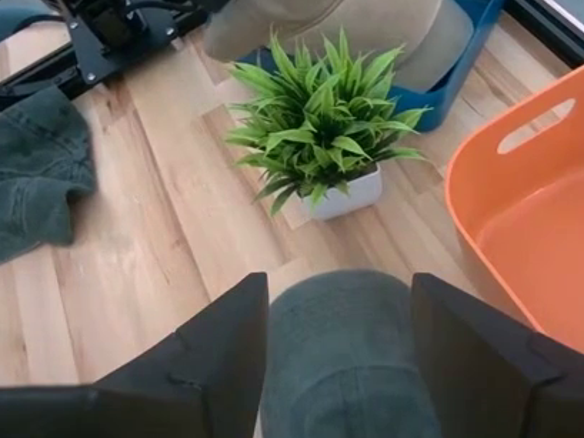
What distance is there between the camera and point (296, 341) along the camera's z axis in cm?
34.6

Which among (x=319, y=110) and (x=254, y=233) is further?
(x=254, y=233)

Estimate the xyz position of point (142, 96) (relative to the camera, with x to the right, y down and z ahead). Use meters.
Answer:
(-0.176, -0.144, 0.545)

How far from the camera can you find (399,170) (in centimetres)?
42.0

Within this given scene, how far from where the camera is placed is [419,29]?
0.396 meters

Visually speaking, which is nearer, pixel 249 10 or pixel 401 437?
pixel 401 437

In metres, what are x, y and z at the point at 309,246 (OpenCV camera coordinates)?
(0.016, 0.024, 0.414)

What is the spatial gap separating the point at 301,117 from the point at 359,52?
150mm

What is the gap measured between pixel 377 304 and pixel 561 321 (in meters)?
0.136

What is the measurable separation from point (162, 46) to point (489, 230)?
419 mm

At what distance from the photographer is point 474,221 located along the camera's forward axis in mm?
366

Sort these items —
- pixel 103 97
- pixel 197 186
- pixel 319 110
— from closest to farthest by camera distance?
1. pixel 319 110
2. pixel 197 186
3. pixel 103 97

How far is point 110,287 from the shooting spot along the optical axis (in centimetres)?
45.0

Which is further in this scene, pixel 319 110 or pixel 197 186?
pixel 197 186

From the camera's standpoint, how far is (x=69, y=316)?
1.475 ft

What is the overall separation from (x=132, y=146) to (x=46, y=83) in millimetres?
163

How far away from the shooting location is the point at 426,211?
0.397 m

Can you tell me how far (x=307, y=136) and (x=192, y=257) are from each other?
0.205 metres

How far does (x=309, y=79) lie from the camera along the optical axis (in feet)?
0.968

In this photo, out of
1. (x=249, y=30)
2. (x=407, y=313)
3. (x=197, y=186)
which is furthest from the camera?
(x=197, y=186)

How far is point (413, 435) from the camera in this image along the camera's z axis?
29.7cm

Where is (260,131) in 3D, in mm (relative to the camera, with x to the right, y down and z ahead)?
(-21, -58, 307)

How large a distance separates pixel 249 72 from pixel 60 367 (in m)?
0.324
